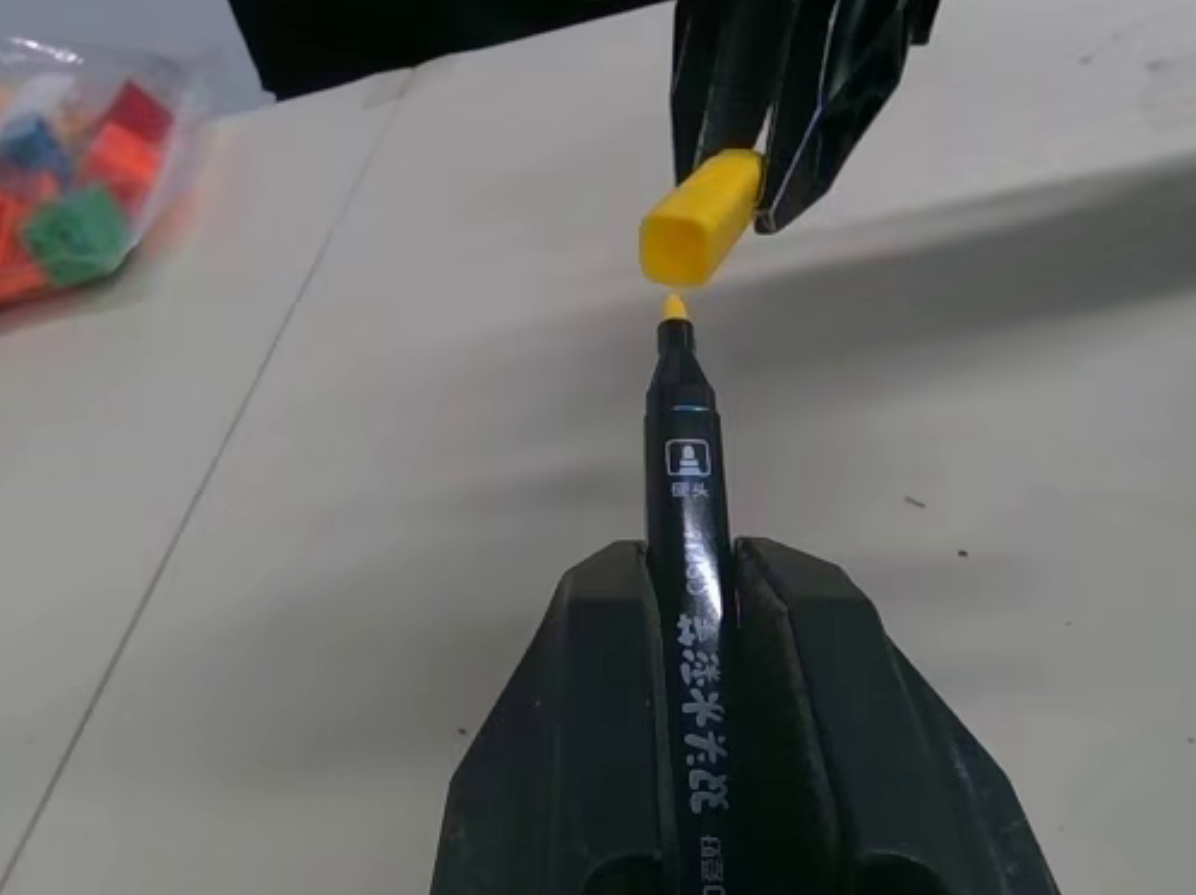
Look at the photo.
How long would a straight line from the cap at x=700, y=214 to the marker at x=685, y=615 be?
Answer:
0.061 metres
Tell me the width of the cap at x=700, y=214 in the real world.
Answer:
0.012 metres
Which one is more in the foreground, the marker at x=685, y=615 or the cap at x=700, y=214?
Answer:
The marker
